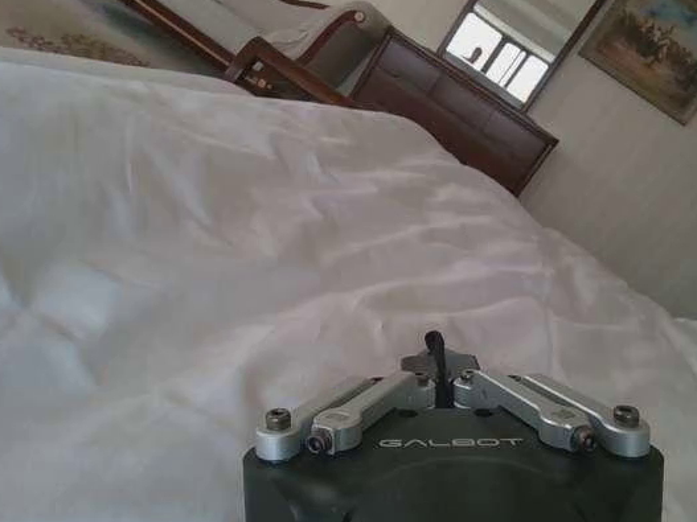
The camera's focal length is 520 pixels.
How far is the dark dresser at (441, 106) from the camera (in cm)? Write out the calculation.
Physical span ≈ 112.8 cm
Endpoints: (369, 61), (537, 166)
Span in pixels = √((537 - 369)² + (166 - 61)²) = 198 px
Depth = focal length × physical span / span in pixels = 520 × 112.8 / 198 = 296.2 cm
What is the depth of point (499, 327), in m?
0.507
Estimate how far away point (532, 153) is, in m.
2.941
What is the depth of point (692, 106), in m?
3.160
